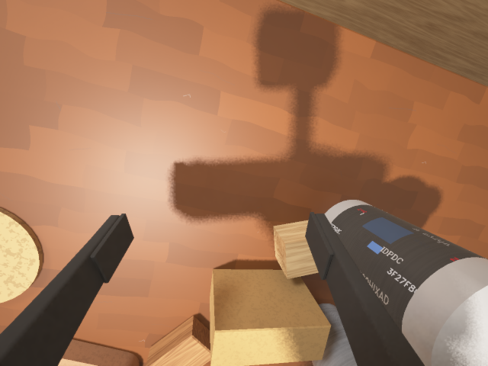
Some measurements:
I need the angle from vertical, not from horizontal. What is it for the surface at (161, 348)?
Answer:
About 0°.
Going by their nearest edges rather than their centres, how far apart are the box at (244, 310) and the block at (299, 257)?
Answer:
About 0.5 inches.
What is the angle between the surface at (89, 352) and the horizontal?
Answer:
About 90°.
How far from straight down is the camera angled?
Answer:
About 17°.
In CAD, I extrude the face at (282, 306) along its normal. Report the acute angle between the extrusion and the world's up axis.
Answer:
About 90°.
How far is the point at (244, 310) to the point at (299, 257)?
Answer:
About 2.3 inches.
